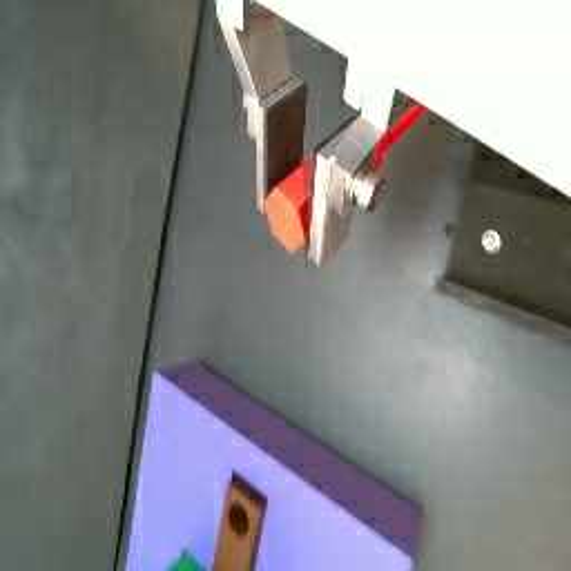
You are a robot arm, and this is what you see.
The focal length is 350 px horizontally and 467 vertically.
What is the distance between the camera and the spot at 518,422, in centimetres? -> 22.4 cm
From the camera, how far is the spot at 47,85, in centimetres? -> 31.8 cm
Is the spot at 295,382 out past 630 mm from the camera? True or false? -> false
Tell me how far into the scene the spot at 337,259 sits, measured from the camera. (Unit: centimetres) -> 28.4 cm
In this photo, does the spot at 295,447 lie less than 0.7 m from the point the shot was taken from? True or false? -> true
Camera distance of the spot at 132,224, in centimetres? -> 36.2 cm
